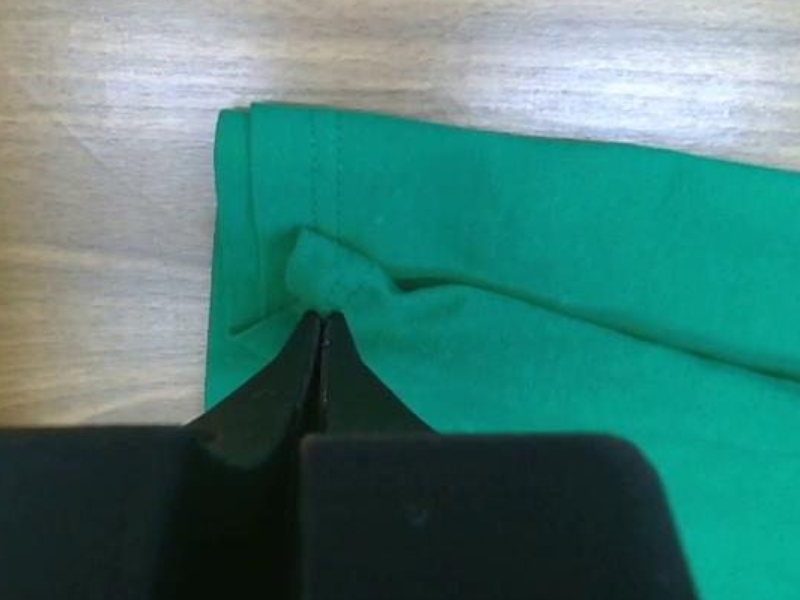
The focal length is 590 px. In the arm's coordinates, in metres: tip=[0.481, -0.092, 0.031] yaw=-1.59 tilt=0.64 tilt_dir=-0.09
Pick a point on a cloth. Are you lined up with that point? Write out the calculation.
Cloth: at (533, 286)
Where the gripper would land if lowered straight down: (325, 306)
Offset right in the image ≈ 0.057 m
Offset up in the image ≈ 0.004 m
Image right, in the arm's axes = (cos(yaw), sin(yaw)) = (cos(-1.59), sin(-1.59)) = (-0.019, -1.000)
Image up, in the arm's axes = (-sin(yaw), cos(yaw)) = (1.000, -0.019)
Move = offset right · image right + offset up · image up = 0.057 · (-0.019, -1.000) + 0.004 · (1.000, -0.019) = (0.003, -0.057) m
Target = tip + move = (0.481, -0.092) + (0.003, -0.057) = (0.484, -0.149) m
Distance to move = √(0.003² + (-0.057)²) = 0.057 m
Lined up (within 0.02 m)? 0.057 ≥ 0.02, so no
